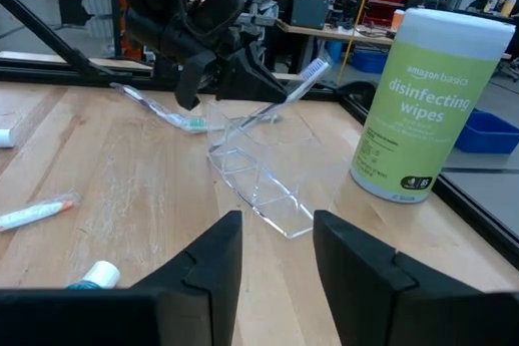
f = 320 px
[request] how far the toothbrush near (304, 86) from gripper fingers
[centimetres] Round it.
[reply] ~28 cm
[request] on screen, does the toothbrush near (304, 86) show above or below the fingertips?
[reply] above
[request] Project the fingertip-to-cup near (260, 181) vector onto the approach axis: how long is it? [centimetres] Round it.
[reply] ~28 cm
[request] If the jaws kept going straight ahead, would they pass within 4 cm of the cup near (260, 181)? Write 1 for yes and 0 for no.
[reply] 0
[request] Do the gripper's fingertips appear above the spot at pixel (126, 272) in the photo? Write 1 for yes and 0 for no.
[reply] 1
